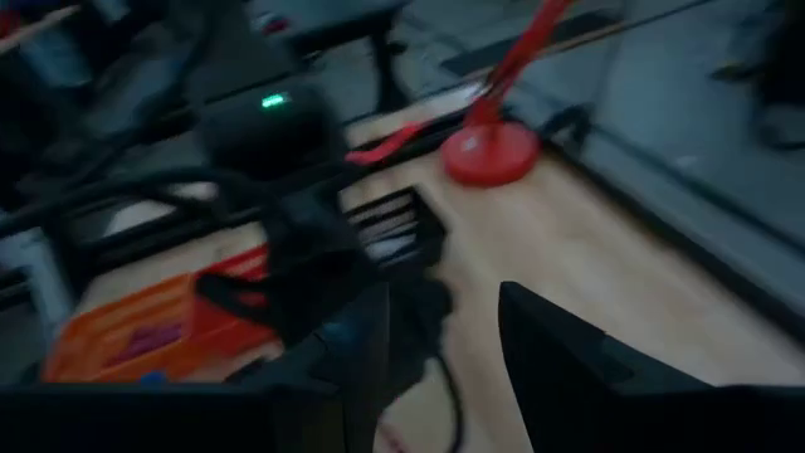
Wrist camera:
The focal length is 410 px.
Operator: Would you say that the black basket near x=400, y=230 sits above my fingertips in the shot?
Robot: yes
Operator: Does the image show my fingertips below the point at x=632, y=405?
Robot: no
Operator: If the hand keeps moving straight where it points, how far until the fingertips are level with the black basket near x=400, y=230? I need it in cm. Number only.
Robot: 41.7
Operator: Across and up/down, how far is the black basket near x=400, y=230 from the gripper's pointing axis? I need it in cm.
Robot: left: 1.9, down: 14.1
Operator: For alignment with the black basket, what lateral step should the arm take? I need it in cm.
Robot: left: 1.9
